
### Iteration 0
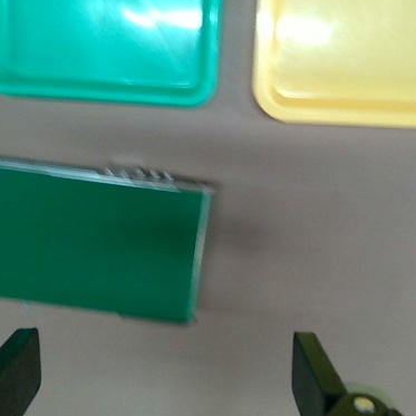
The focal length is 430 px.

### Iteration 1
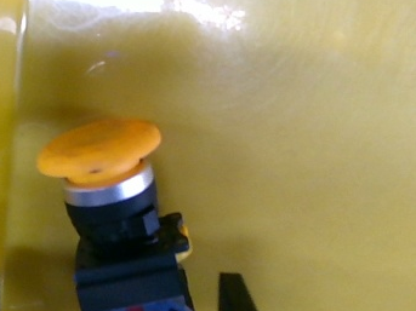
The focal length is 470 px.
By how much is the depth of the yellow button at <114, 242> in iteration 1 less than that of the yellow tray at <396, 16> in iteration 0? 30.0 centimetres
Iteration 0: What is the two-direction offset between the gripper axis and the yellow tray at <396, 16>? right 21.9 centimetres and up 20.1 centimetres
